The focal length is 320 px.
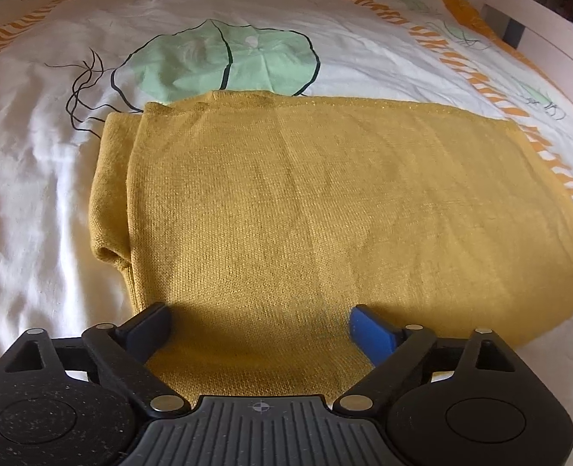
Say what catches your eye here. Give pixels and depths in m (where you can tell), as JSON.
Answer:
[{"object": "white sheet", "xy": [7, 189], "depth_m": 0.152}, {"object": "white wooden bed rail", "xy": [544, 22]}, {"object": "mustard-yellow knit garment", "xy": [306, 214], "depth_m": 0.170}]

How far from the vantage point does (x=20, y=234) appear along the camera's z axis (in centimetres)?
13.6

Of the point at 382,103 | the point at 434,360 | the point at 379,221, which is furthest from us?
the point at 382,103

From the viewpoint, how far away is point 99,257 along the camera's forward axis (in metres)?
0.14

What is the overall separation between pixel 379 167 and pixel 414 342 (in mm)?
141

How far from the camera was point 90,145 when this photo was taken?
7.37 inches

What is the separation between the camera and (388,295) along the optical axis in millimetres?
151

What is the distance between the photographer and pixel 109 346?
2.98 inches

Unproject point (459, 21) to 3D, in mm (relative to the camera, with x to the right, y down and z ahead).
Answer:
(583, -686, 761)

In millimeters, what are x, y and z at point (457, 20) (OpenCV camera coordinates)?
(580, -691, 765)

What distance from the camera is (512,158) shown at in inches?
9.79

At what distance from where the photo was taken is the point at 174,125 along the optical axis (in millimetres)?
210

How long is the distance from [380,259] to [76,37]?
1.614 feet

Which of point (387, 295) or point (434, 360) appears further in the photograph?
point (387, 295)

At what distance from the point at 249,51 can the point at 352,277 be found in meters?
0.29

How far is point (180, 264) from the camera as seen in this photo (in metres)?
0.14

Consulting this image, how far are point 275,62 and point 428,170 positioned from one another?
19.5 cm

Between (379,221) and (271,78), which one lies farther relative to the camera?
(271,78)
